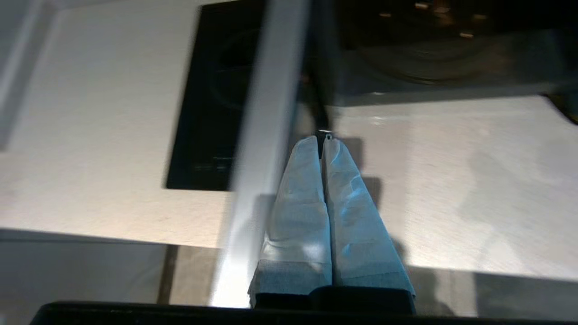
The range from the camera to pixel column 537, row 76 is 38.2 cm.
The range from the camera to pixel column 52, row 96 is 74.2 cm.
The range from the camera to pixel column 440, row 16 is 44.1 cm.
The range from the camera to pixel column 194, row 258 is 154.8 cm.
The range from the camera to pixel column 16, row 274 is 80.2 cm.
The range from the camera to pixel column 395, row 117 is 48.3 cm.
